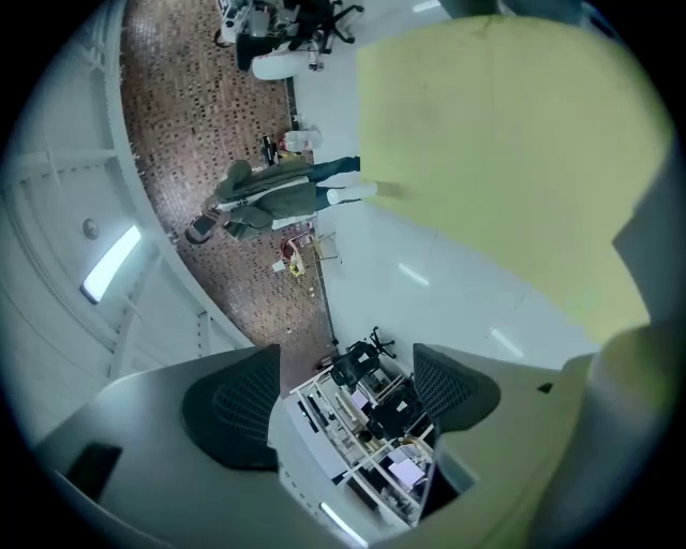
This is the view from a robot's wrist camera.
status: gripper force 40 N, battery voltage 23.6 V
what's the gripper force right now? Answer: the gripper force is 40 N.
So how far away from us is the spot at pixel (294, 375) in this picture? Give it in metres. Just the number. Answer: 5.52
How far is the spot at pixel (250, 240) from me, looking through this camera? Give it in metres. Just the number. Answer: 2.48
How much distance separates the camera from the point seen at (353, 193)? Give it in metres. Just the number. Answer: 0.52
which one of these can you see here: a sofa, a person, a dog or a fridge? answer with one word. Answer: person
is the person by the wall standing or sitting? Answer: the person is standing up.
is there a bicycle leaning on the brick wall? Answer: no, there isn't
